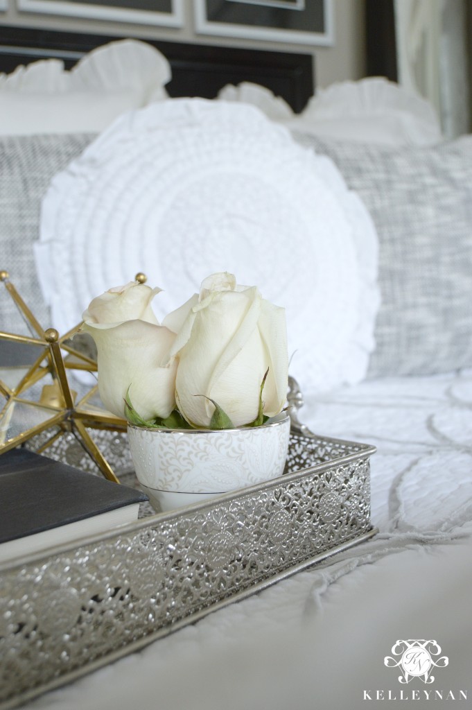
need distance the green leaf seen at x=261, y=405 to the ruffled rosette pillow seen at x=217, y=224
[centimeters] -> About 55.3 centimeters.
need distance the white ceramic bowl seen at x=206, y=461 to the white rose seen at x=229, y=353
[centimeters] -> About 6.4 centimeters.
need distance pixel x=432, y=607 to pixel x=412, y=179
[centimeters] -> About 85.0 centimeters.
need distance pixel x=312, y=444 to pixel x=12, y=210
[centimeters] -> About 47.1 centimeters.
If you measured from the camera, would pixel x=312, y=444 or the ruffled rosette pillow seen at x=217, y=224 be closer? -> Pixel x=312, y=444.
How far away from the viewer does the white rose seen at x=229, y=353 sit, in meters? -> About 0.563 meters.
